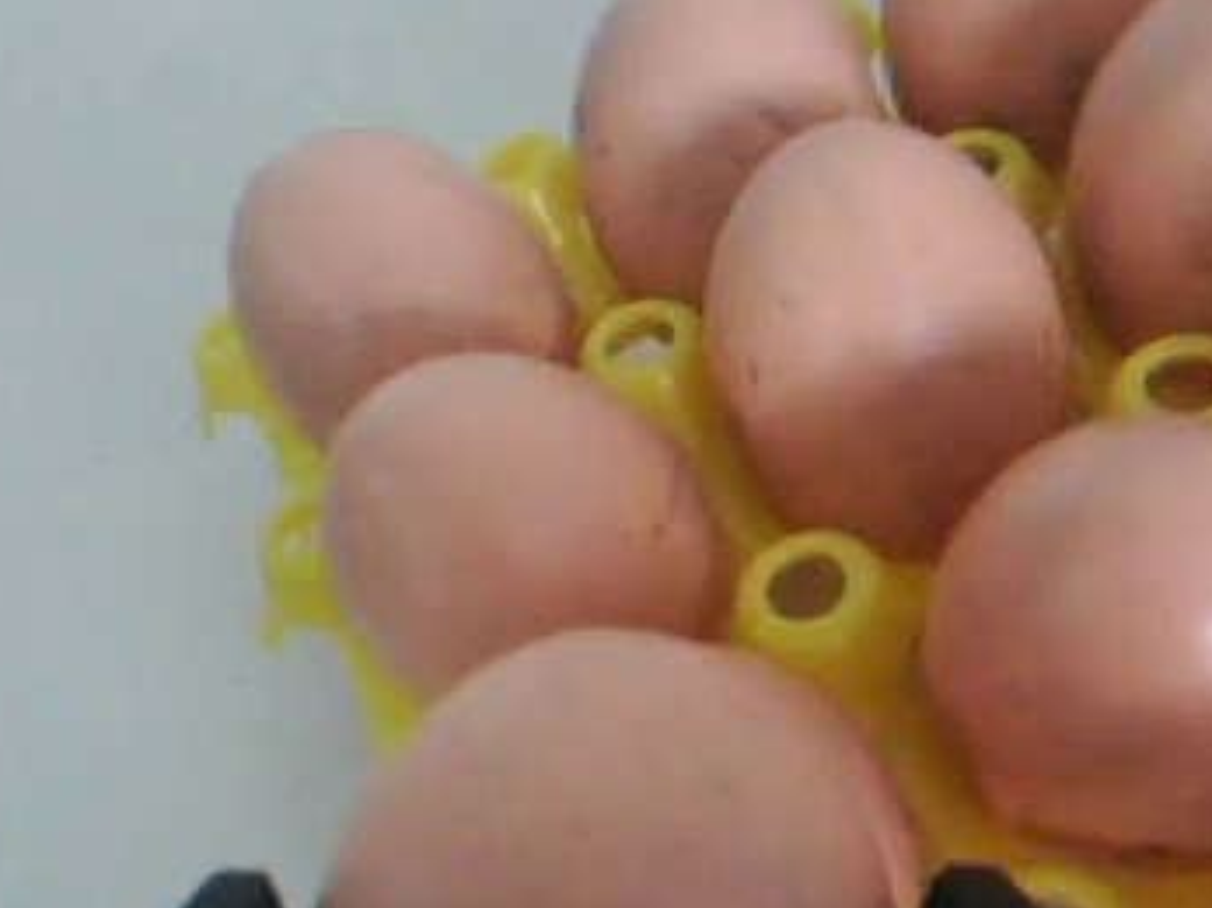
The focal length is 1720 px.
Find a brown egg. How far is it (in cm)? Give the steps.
Pixel: (1150, 640)
Endpoints: (1131, 845), (1174, 417)
Span in pixels = √((1174 − 1131)² + (845 − 417)²) = 430 px
True span ≈ 4.0 cm
Depth = focal length × true span / span in pixels = 1720 × 4.0 / 430 = 16.0 cm
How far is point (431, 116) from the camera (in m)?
0.353
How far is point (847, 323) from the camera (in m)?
0.188
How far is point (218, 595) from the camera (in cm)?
28.3
